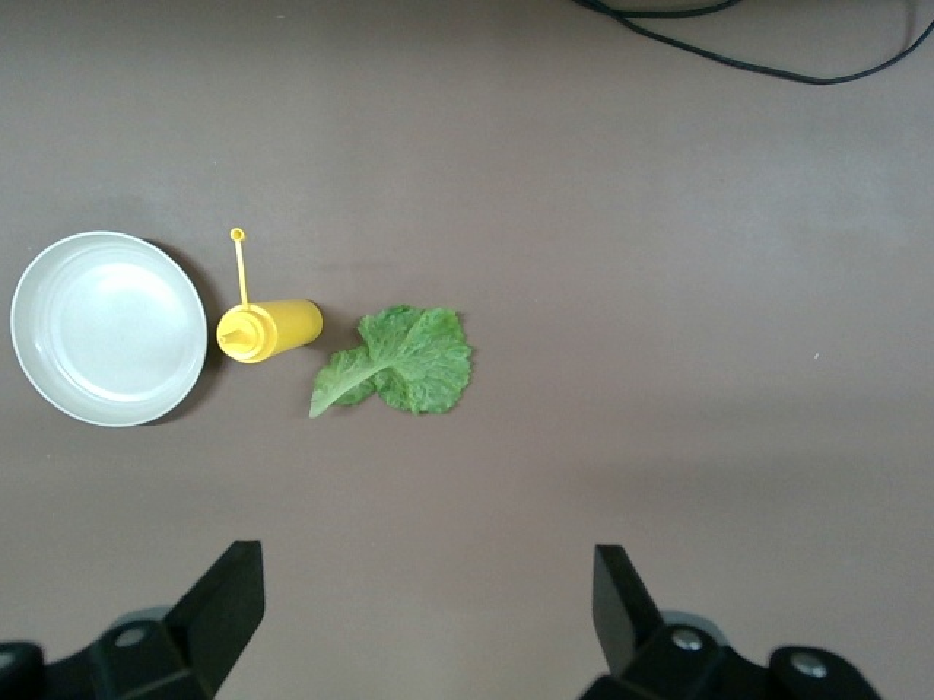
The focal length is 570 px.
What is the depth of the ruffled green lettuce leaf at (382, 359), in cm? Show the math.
Actual size ≈ 14.3 cm
Opposite edges: (330, 361), (472, 358)
Size in pixels = √((472 - 330)² + (361 - 358)²) = 142 px
Distance from the camera = focal length × actual size / size in pixels = 570 × 14.3 / 142 = 57.4 cm
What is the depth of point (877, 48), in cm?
54.8
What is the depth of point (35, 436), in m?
0.604
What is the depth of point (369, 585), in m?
0.618
